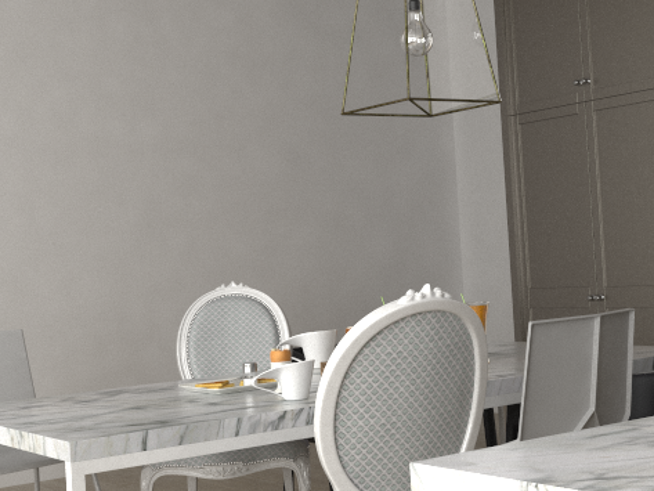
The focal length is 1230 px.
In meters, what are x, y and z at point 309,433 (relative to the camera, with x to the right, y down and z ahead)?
(-0.04, 0.39, 2.55)

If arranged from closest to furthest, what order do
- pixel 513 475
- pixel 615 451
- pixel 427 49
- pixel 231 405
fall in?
1. pixel 513 475
2. pixel 615 451
3. pixel 231 405
4. pixel 427 49

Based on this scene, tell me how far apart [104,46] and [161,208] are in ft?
2.56

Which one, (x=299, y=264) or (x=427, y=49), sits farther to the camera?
(x=299, y=264)

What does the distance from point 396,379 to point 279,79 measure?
423 centimetres

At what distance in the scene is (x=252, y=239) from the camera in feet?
19.8

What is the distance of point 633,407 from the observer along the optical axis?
2683 mm

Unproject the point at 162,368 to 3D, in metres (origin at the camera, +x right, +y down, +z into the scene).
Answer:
(-0.75, 0.57, 5.76)

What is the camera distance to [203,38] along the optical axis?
234 inches

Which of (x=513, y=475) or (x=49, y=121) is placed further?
(x=49, y=121)

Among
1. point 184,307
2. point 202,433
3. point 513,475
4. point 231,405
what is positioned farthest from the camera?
point 184,307

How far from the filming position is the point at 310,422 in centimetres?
255

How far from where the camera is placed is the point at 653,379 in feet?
8.68

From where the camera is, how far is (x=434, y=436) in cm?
215

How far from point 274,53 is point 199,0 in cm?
46

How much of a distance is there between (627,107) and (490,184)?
1.59 meters

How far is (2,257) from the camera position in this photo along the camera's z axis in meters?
5.38

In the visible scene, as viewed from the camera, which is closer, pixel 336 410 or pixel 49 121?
pixel 336 410

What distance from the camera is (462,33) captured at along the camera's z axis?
10.8 ft

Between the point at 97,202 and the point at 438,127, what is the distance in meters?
2.01

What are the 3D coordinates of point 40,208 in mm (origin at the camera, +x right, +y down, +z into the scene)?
(-1244, -164, 5475)

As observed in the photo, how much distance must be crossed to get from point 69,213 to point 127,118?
1.72 feet

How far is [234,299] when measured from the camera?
390 cm
